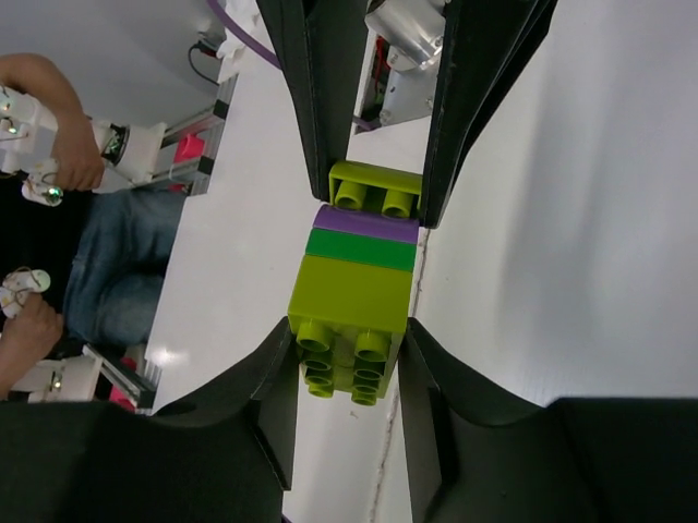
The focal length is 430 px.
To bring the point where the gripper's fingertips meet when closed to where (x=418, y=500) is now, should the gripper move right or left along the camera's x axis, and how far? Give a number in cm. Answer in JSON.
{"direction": "right", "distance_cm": 1.7}

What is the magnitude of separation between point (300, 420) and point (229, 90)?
627 mm

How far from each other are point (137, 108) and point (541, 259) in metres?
1.802

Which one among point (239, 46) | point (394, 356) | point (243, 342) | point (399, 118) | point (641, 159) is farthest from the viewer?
point (239, 46)

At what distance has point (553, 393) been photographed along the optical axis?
273 millimetres

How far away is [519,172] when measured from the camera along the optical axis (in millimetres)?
329

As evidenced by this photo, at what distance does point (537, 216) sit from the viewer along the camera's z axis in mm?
310

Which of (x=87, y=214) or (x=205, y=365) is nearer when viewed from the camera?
(x=205, y=365)

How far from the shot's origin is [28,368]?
2.725ft

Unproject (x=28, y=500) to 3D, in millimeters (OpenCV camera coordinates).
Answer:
(-23, 16, 29)

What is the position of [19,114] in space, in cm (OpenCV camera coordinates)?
(-63.4, -28.6, 79.7)

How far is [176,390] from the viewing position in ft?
2.182

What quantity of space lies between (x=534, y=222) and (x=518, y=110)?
0.099 meters

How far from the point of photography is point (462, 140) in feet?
0.388

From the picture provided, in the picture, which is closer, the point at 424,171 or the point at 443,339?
the point at 424,171

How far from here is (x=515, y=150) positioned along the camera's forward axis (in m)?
0.336

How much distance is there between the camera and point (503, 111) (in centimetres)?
35.3

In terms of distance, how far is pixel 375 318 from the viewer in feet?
0.367

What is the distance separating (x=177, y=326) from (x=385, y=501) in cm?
49.9

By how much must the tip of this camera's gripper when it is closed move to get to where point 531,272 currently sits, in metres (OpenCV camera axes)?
(0.126, -0.017, 0.154)

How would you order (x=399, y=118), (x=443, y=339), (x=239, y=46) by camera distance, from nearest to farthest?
(x=443, y=339)
(x=399, y=118)
(x=239, y=46)

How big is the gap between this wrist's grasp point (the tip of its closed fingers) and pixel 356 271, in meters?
0.035

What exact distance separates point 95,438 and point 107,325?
103.7cm

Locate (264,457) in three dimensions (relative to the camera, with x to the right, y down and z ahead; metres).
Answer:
(-0.016, 0.034, 0.076)

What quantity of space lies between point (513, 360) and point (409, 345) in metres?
0.209

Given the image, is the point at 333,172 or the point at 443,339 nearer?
the point at 333,172

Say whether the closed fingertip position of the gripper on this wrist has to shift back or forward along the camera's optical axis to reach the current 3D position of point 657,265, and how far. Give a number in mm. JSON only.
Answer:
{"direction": "forward", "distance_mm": 100}
